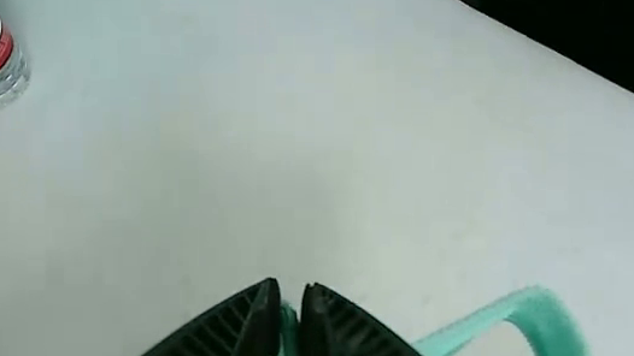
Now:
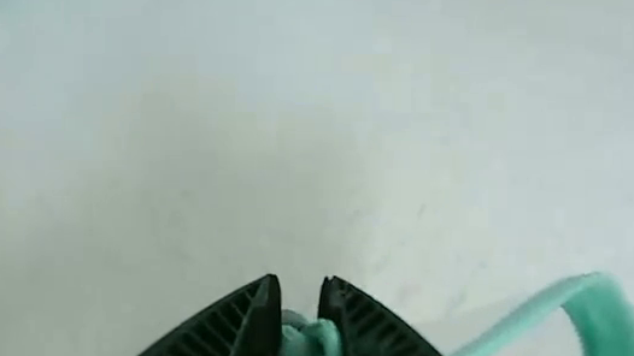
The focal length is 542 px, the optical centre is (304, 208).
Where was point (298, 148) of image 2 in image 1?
[308, 224]
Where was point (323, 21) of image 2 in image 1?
[343, 110]
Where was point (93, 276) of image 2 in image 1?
[98, 327]
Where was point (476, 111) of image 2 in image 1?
[478, 208]
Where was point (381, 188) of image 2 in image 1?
[383, 271]
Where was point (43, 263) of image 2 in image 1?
[51, 310]
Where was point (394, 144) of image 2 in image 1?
[399, 231]
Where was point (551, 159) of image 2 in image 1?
[544, 261]
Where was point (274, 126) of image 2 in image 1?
[288, 202]
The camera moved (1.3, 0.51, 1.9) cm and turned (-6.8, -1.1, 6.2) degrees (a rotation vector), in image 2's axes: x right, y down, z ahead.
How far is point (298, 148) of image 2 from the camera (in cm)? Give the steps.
In image 1: (308, 224)
Lens distortion: small
Without the rotation = (308, 224) rotated by (6.8, 1.1, -6.2) degrees = (317, 159)
Shift in x = 317 - 298 = 19 px
Pixels from centre = 317 - 304 = 13 px
Depth = (focal length × move right - pixels from centre × move ahead) / shift = (542 × 1.3 - 13 × 1.9) / 19 = (704.6 - 24.7) / 19 = 679.9 / 19 = 35.8 cm
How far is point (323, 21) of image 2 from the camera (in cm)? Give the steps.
In image 1: (343, 110)
Lens distortion: small
Without the rotation = (343, 110) rotated by (6.8, 1.1, -6.2) degrees = (340, 37)
Shift in x = 340 - 323 = 17 px
Pixels from centre = 340 - 304 = 36 px
Depth = (focal length × move right - pixels from centre × move ahead) / shift = (542 × 1.3 - 36 × 1.9) / 17 = (704.6 - 68.4) / 17 = 636.2 / 17 = 37.4 cm
